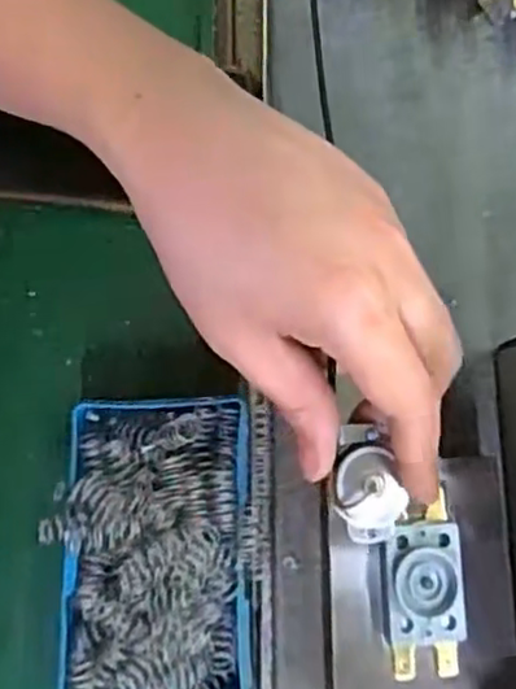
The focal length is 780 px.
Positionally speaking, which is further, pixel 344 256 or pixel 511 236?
pixel 511 236

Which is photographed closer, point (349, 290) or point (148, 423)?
point (349, 290)

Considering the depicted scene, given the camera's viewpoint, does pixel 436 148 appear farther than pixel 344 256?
Yes

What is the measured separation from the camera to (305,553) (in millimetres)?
324

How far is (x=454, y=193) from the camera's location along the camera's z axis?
0.346 meters

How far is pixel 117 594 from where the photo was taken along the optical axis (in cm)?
32.3

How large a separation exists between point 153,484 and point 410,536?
0.329 feet

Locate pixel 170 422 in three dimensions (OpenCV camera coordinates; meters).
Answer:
(-0.034, 0.028, 0.336)

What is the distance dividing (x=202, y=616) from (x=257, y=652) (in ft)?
0.104

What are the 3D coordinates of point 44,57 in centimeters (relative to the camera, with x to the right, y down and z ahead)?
(-7.3, -9.8, 26.0)

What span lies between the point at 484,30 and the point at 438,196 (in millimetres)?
89

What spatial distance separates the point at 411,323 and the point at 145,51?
0.408 feet

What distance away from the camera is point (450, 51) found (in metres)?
0.352

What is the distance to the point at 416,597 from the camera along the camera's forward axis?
29.1 cm

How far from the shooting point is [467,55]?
351 millimetres

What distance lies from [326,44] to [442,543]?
221mm

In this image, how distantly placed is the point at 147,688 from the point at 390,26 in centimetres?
29.2

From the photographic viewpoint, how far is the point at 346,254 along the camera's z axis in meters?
0.227

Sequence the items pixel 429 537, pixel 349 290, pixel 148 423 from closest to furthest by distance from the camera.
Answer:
1. pixel 349 290
2. pixel 429 537
3. pixel 148 423

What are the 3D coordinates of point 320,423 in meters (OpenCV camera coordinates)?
(0.022, 0.024, 0.269)

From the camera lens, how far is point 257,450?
0.329 m

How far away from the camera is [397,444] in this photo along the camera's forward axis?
25.6cm

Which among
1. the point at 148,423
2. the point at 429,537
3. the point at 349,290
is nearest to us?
the point at 349,290
